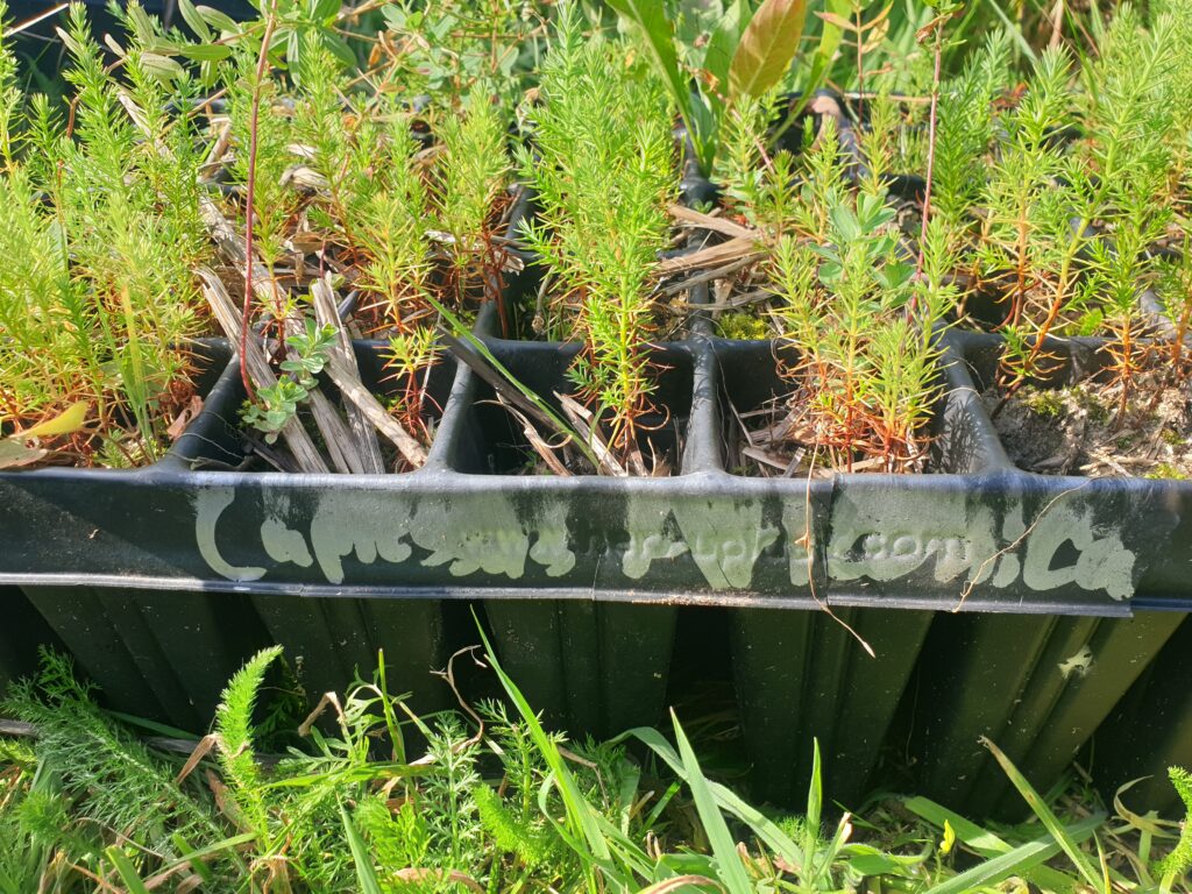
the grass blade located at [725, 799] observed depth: 36.1 centimetres
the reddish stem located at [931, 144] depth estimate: 35.8 centimetres
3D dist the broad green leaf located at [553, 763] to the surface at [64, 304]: 14.7 centimetres
